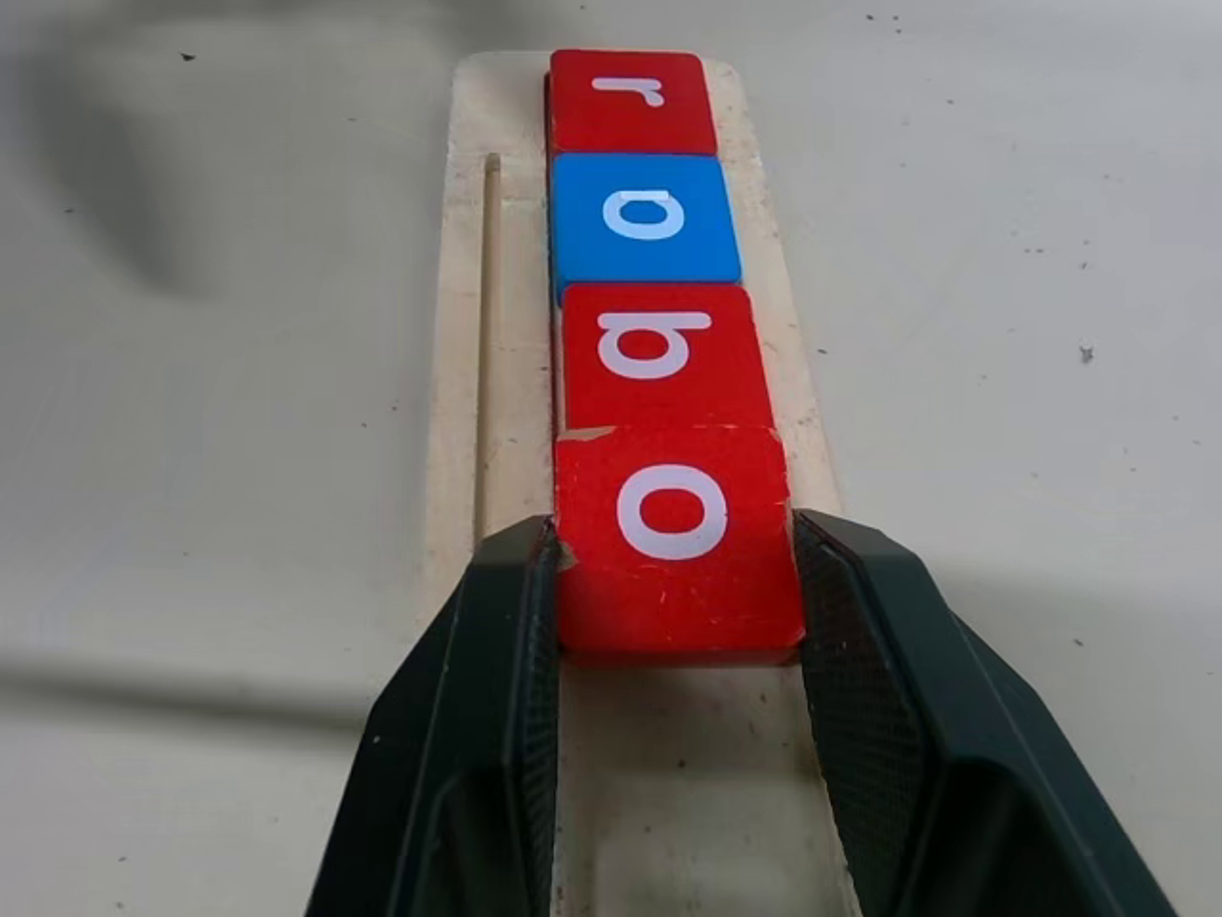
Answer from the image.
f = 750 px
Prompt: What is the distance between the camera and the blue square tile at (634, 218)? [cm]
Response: 12.5 centimetres

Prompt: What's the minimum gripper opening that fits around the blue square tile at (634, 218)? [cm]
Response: 3.0 centimetres

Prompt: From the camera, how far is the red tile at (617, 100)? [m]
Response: 0.141 metres

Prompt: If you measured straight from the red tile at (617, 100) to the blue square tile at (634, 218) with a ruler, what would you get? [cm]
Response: 3.2 centimetres

